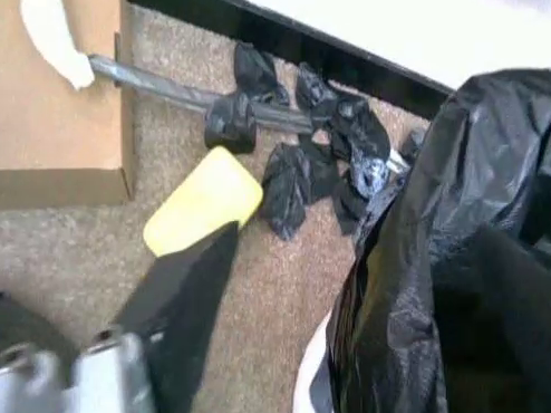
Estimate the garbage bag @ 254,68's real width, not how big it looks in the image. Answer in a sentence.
The width of the garbage bag @ 254,68 is 5.3 cm.
